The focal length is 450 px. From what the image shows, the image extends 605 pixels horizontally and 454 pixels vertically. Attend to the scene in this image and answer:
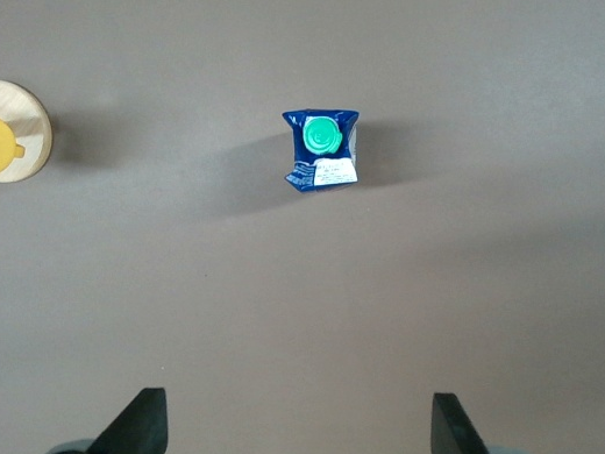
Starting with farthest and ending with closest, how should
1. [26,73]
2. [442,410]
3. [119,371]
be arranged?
1. [119,371]
2. [26,73]
3. [442,410]

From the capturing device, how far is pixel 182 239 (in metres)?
0.623

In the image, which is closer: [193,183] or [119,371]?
[193,183]

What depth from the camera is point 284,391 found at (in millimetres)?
641

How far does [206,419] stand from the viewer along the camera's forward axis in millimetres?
655

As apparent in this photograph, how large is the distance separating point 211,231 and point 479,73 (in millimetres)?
405

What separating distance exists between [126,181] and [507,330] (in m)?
0.561

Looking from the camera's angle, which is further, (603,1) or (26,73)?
(26,73)

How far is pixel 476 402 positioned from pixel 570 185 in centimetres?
32.8

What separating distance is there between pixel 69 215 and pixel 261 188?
10.45 inches

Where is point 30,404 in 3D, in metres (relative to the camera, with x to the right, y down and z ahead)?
(-0.399, 0.261, 0.670)

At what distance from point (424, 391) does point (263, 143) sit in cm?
41.3

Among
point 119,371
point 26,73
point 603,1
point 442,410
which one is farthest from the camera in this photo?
point 119,371

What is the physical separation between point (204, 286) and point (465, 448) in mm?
548

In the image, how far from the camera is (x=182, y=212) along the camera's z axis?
618mm

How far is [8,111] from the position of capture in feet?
1.948

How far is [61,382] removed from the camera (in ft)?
2.172

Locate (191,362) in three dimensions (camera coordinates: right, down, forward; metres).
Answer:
(-0.158, 0.194, 0.645)

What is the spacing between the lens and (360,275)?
2.008 ft

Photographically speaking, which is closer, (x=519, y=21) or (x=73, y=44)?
(x=519, y=21)

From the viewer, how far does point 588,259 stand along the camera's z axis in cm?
58.9

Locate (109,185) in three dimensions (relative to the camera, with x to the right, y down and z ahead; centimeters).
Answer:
(-25.7, -5.5, 62.0)

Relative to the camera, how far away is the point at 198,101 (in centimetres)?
59.7
